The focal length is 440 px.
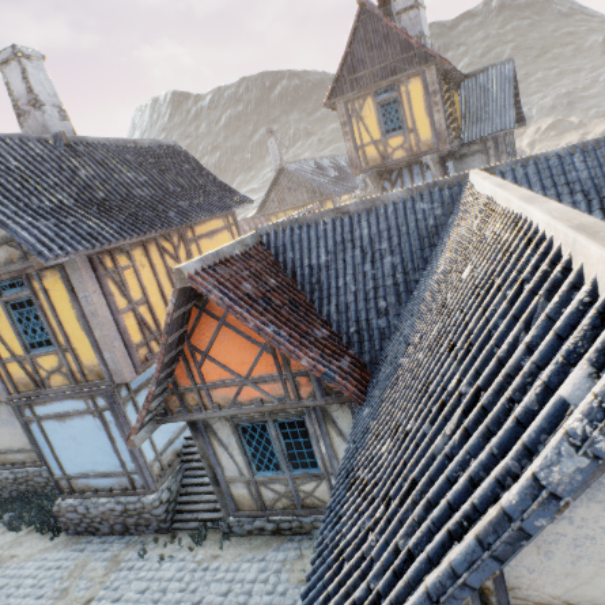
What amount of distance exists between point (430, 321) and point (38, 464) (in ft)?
46.7

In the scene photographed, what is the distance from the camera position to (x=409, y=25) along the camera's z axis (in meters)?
21.8

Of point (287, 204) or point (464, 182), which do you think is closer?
point (464, 182)

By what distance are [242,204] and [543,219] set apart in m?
14.4

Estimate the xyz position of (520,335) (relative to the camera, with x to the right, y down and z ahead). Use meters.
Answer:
(1.18, 0.18, 2.30)

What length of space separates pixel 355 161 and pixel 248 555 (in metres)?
15.1

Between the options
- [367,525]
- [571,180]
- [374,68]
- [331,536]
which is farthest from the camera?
[374,68]

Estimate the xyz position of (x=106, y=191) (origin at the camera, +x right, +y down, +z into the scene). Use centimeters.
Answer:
(-510, -291, 1160)

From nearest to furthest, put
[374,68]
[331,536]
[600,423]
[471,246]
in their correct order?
[600,423] < [331,536] < [471,246] < [374,68]

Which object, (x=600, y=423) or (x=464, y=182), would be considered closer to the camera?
(x=600, y=423)

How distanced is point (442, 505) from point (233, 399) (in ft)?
21.3

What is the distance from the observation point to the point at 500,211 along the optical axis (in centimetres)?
421

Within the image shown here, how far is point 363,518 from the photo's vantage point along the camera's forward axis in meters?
3.51

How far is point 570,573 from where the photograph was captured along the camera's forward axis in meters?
2.59

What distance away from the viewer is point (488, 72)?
2041 cm

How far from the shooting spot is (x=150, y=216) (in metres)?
11.5

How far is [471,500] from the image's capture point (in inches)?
75.1

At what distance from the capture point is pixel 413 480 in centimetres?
280

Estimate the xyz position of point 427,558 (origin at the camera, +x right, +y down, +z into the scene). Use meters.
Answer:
(0.60, 1.22, 2.05)

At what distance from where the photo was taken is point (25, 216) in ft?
28.3

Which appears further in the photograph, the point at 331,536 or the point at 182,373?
the point at 182,373

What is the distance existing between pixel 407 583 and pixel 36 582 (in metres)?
12.0

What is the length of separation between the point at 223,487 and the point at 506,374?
892cm
